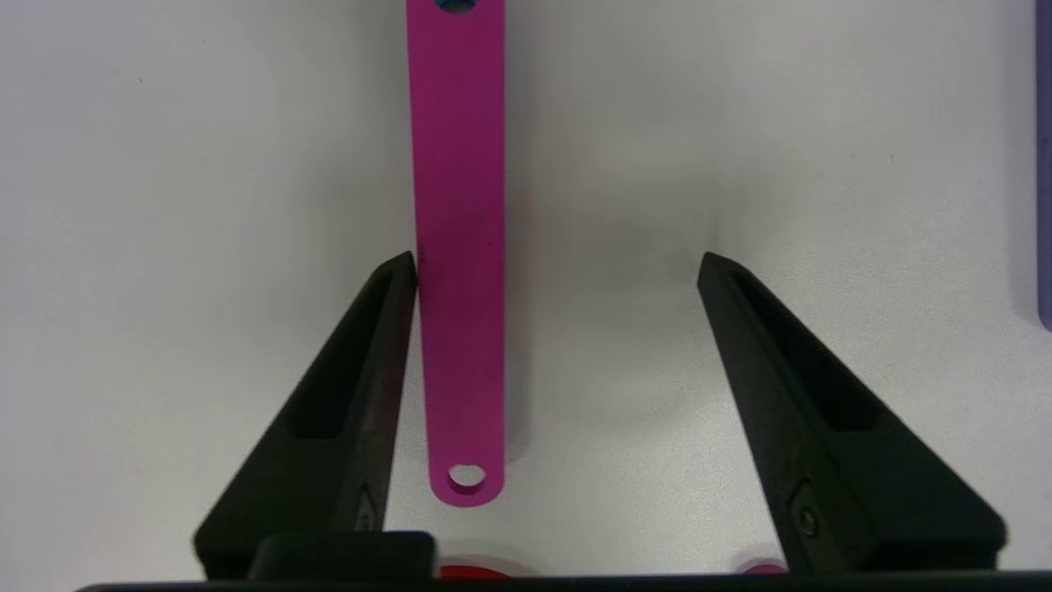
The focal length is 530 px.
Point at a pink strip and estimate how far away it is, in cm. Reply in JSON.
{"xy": [454, 39], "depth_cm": 10.3}
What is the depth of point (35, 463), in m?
0.163
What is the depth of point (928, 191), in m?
0.121
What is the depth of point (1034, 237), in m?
0.122
